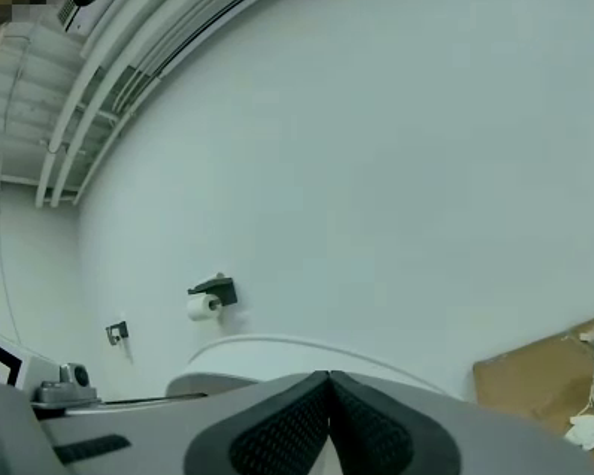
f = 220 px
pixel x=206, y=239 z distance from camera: 36.0 in.
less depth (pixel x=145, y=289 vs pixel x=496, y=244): Pixel x=496, y=244.
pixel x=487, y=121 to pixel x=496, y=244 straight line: 13.9 in.
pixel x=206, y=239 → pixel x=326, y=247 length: 20.5 in.
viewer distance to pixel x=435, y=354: 19.2 in.
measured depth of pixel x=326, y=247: 26.4 in.
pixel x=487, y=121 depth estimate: 18.6 in.
